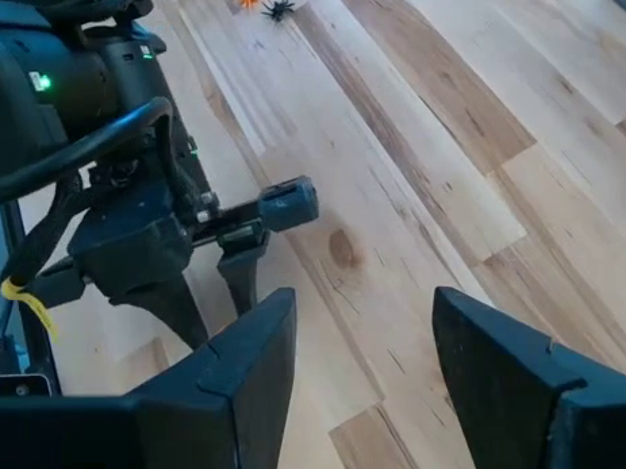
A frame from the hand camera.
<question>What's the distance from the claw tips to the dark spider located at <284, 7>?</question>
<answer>That's about 37.1 cm.</answer>
